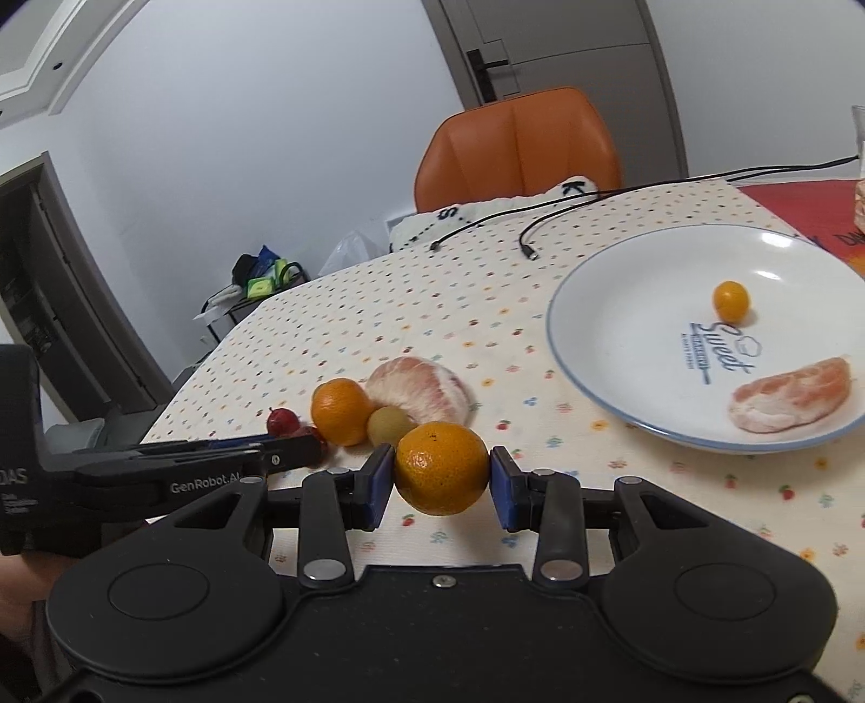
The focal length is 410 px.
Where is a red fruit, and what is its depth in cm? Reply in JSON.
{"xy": [284, 423], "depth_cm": 27.0}
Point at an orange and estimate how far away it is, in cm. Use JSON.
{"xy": [443, 462], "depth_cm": 12.6}
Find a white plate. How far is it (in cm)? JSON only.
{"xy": [632, 318], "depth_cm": 23.9}
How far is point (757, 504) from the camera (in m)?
0.122
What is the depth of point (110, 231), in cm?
190.1
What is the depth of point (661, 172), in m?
1.437
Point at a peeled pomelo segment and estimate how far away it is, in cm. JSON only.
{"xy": [412, 384], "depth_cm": 24.9}
